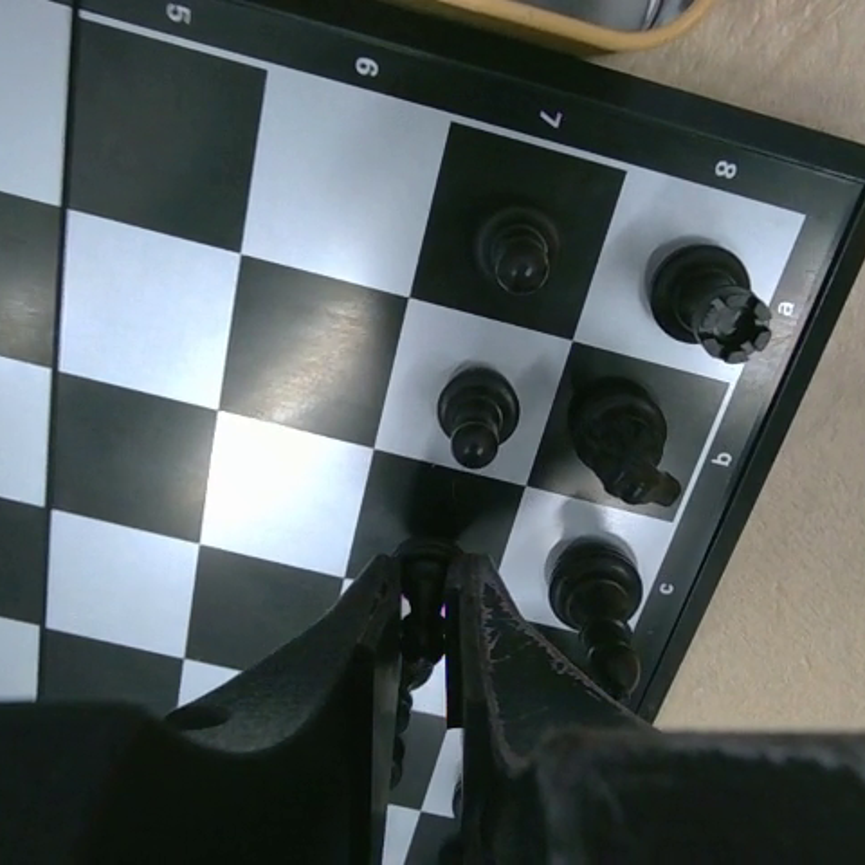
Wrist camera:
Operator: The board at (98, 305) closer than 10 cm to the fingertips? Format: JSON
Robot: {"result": true}
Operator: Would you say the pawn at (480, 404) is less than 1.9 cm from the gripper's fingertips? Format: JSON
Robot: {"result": false}
